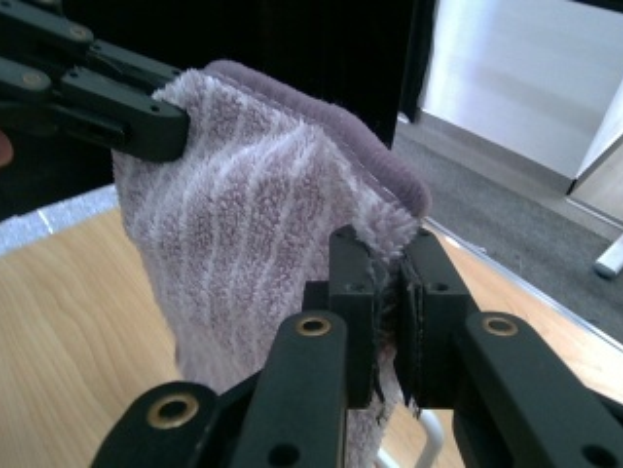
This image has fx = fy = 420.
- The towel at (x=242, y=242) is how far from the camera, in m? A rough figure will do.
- 0.13 m
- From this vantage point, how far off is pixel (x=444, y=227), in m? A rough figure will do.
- 1.43 m
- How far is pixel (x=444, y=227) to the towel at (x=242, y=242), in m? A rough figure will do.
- 1.39 m
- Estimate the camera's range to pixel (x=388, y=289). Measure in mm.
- 90 mm
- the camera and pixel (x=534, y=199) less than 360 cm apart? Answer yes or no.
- Yes
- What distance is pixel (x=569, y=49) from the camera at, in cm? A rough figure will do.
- 129 cm
